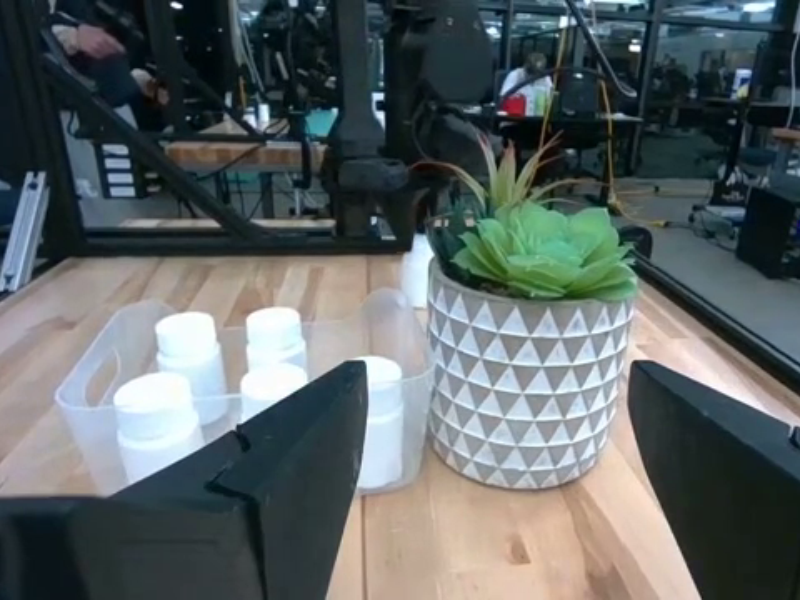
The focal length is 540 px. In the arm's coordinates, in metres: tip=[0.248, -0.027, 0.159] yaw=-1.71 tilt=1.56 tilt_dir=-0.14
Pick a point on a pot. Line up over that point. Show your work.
Pot: at (534, 377)
Where the gripper would land: below the picture
Offset right in the picture ≈ 0.032 m
Offset up in the picture ≈ 0.174 m
Picture right, in the arm's axes = (cos(yaw), sin(yaw)) = (cos(-1.71), sin(-1.71)) = (-0.139, -0.990)
Picture up, in the arm's axes = (-sin(yaw), cos(yaw)) = (0.990, -0.139)
Move = offset right × picture right + offset up × picture up = 0.032 × (-0.139, -0.990) + 0.174 × (0.990, -0.139) = (0.168, -0.056) m
New position = tip + move = (0.248, -0.027) + (0.168, -0.056) = (0.416, -0.083) m
Distance to move = √(0.168² + (-0.056)²) = 0.177 m
Lined up already (within 0.02 m)? 0.177 ≥ 0.02, so no
